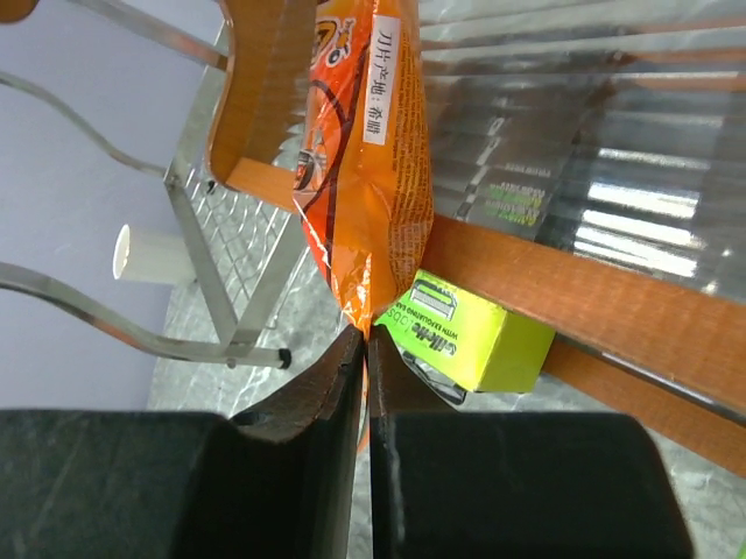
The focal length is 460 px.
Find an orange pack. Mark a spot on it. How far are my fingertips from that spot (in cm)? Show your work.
Where the fingertips would meet: pixel (365, 334), depth ≈ 14.9 cm
Orange pack: pixel (364, 189), depth ≈ 12.9 cm
Ahead = object depth - fingertip depth = 12.9 - 14.9 = -2.0 cm
Right of the fingertips ≈ 0.0 cm
Down from the fingertips ≈ -4.3 cm
Distance = sqrt(ahead^2 + right^2 + down^2) = sqrt((-2.0)^2 + 0.0^2 + (-4.3)^2) = 4.7 cm
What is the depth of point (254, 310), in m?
0.456
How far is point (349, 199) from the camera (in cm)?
12.9
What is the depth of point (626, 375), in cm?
22.7
